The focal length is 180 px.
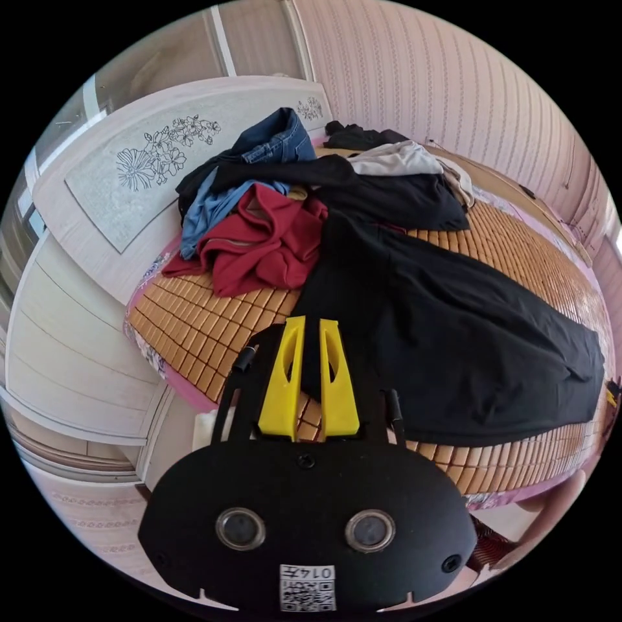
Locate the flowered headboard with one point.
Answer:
[129, 175]

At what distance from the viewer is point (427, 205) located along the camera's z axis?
0.282 metres

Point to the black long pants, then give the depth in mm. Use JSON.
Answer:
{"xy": [467, 337], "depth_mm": 201}

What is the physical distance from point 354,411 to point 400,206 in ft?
1.272

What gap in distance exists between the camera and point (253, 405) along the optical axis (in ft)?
0.219

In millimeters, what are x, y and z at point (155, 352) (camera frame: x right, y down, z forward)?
(-310, 69, 277)

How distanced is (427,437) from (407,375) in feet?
0.265

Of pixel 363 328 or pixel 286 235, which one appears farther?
pixel 286 235

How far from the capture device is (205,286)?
12.82 inches

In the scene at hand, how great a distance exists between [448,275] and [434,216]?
0.458 feet

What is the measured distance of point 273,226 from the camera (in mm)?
291

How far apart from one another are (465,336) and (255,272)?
13.53 inches

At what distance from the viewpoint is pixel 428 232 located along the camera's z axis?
0.324m

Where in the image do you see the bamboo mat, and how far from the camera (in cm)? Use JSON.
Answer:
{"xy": [194, 330], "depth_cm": 27.7}

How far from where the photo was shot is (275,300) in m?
0.284

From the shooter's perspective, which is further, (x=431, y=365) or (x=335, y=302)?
(x=335, y=302)

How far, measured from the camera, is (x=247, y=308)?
0.285 m

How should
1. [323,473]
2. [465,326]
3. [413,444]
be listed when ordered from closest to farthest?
[323,473], [413,444], [465,326]

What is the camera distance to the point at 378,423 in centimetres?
6.1

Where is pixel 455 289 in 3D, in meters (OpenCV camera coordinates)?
(0.230, -0.043, 0.240)
